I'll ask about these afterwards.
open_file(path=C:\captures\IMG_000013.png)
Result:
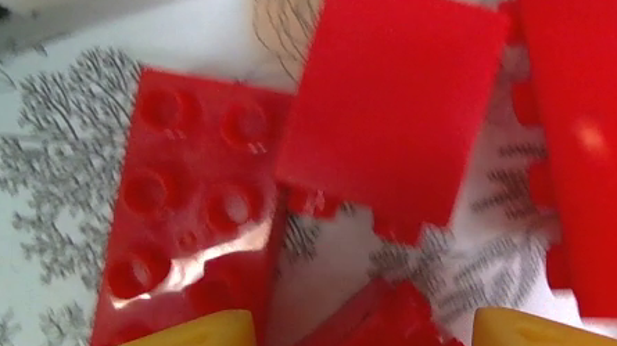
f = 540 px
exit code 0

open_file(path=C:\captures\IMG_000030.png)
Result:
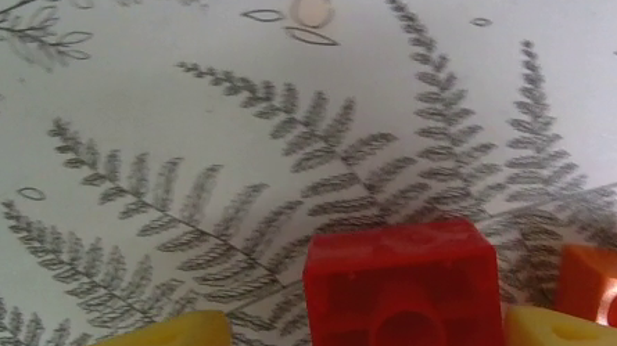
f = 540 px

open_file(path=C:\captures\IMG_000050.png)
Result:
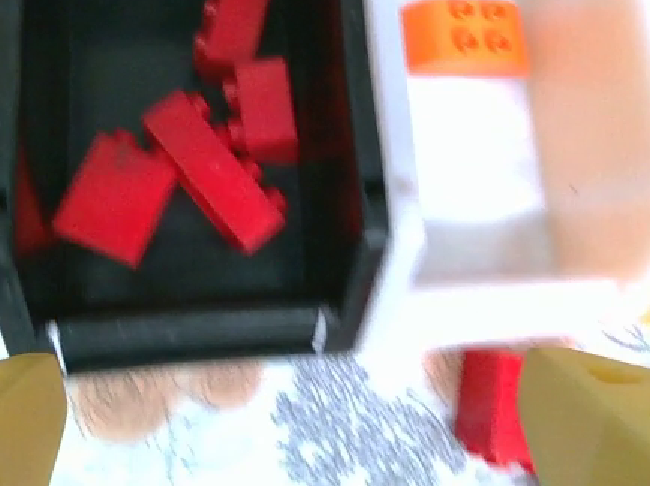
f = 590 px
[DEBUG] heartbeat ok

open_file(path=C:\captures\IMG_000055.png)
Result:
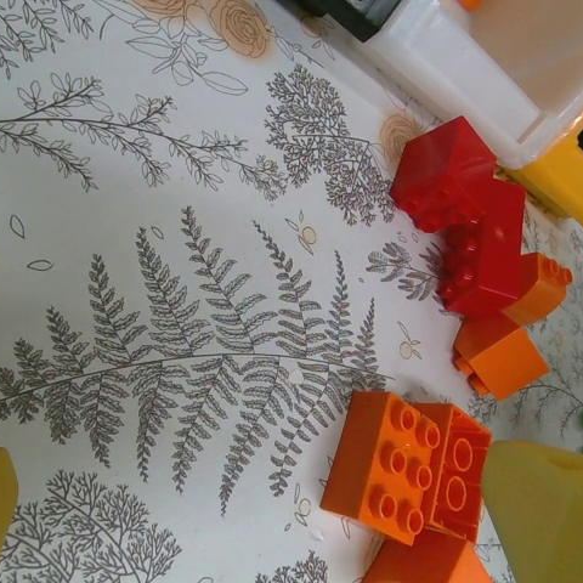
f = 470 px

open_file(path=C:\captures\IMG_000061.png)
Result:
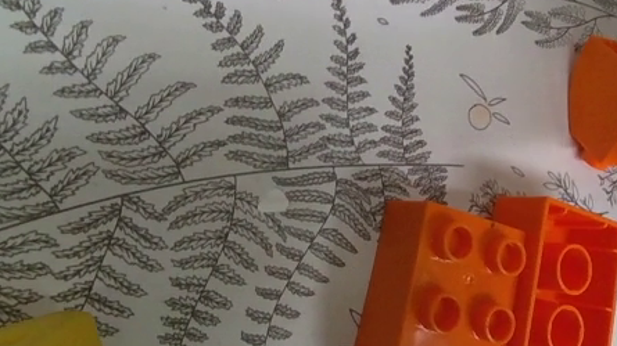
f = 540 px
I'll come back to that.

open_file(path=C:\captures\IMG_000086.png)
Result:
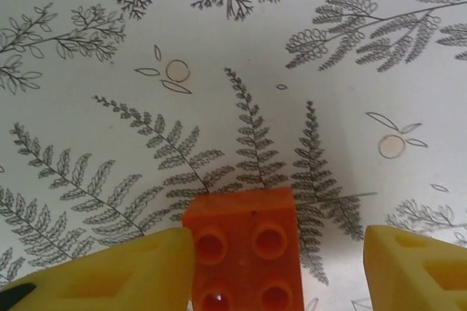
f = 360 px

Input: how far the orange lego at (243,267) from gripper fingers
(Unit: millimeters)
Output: 15 millimetres
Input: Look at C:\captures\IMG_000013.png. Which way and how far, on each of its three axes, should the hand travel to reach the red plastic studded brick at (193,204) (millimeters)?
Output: 33 millimetres left, 15 millimetres up, 17 millimetres forward
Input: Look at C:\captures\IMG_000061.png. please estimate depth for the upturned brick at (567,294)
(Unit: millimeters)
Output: 141 millimetres
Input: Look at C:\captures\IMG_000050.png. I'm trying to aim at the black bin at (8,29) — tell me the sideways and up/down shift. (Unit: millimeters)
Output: 84 millimetres left, 32 millimetres up
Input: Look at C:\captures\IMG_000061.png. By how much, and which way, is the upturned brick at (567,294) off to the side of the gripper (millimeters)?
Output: 53 millimetres right
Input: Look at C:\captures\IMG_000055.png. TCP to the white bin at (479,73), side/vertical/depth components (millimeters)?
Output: 109 millimetres right, 68 millimetres up, 171 millimetres forward
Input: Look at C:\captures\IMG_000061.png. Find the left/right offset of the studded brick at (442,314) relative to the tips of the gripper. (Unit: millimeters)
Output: 18 millimetres right
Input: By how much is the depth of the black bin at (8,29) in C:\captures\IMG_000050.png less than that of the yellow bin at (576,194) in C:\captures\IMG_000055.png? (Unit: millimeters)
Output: 103 millimetres
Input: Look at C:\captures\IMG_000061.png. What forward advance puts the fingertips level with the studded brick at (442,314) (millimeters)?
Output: 24 millimetres
